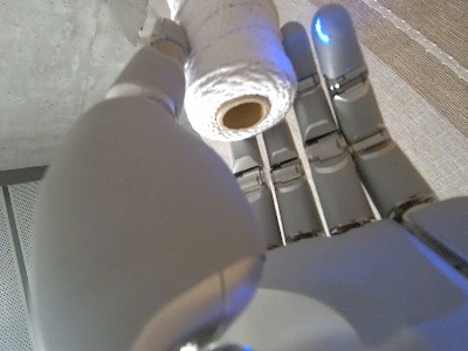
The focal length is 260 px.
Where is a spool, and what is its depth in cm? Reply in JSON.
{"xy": [231, 50], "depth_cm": 10.3}
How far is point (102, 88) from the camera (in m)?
1.096
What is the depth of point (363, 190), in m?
0.102
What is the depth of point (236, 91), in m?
0.107
